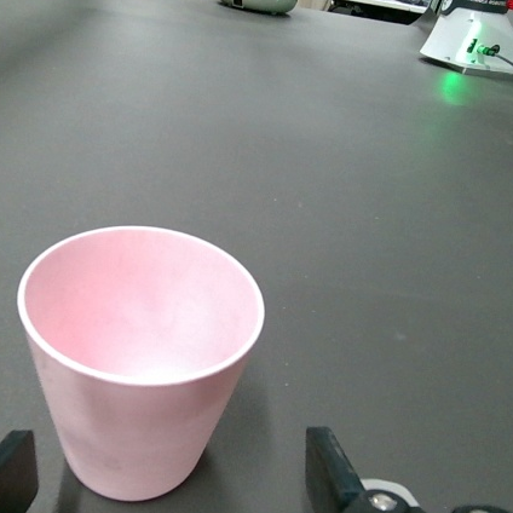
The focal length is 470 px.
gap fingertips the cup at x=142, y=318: 0.06 meters
